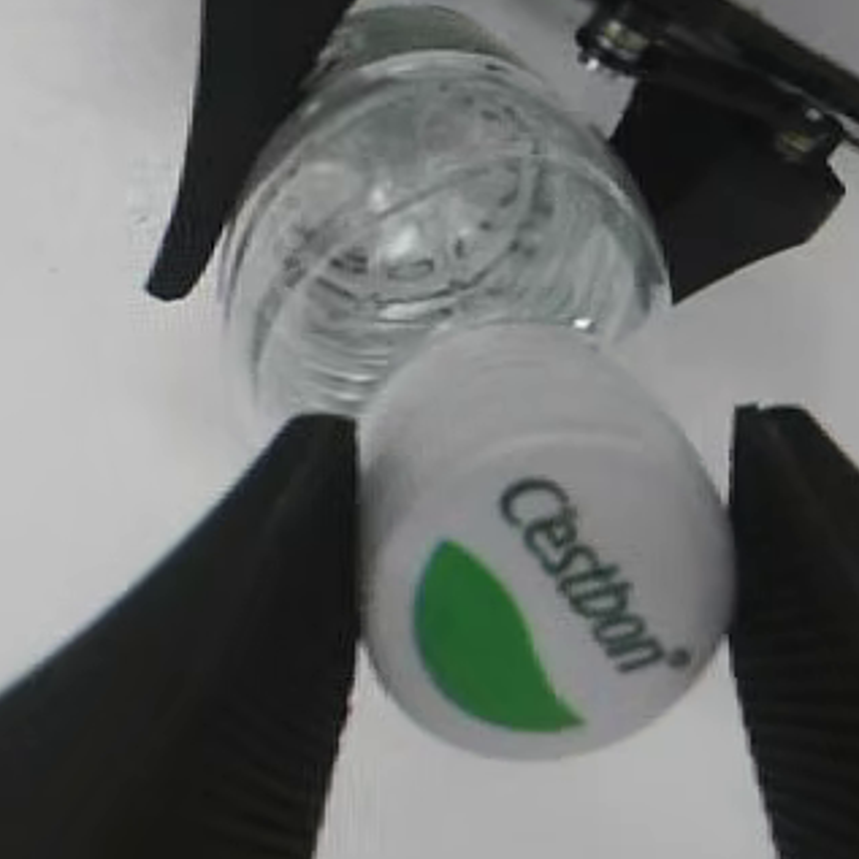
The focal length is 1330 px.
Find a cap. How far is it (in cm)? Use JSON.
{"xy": [540, 581], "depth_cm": 10.2}
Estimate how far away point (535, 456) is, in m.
0.100
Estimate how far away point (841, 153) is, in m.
0.295
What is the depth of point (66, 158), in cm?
26.2
